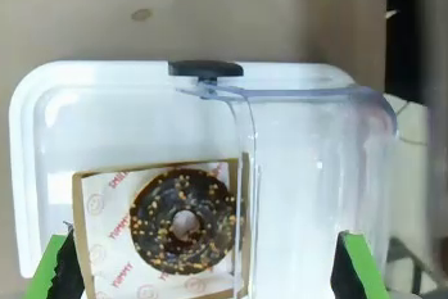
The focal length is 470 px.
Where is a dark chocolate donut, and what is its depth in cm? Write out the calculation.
Pixel: (184, 214)
Opposite edges: (131, 221), (235, 221)
Apparent size = 235 - 131 = 104 px
True size ~ 8.8 cm
Distance from the camera = focal length * true size / apparent size = 470 * 8.8 / 104 = 39.8 cm
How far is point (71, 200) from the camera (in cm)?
37.8
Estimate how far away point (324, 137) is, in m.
0.42
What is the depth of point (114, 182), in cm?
38.1
